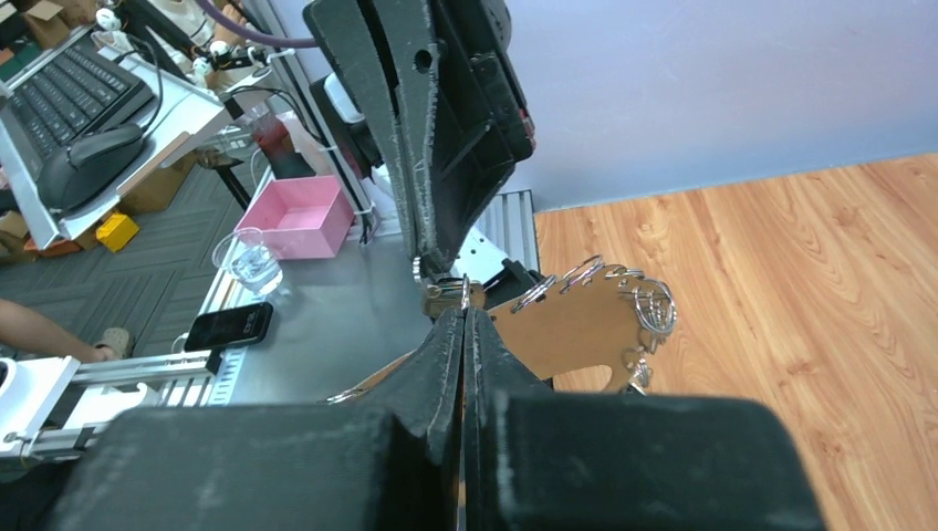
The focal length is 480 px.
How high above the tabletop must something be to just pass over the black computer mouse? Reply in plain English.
Its top is 39.6 cm up.
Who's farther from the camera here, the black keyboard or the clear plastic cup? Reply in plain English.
The clear plastic cup, it's more distant.
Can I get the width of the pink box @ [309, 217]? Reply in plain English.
Somewhere near 20.0 cm.
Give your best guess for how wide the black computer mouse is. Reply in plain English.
It's about 4.9 cm across.
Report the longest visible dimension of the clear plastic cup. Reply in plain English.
It's 11.5 cm long.
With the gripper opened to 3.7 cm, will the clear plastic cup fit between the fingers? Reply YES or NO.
NO
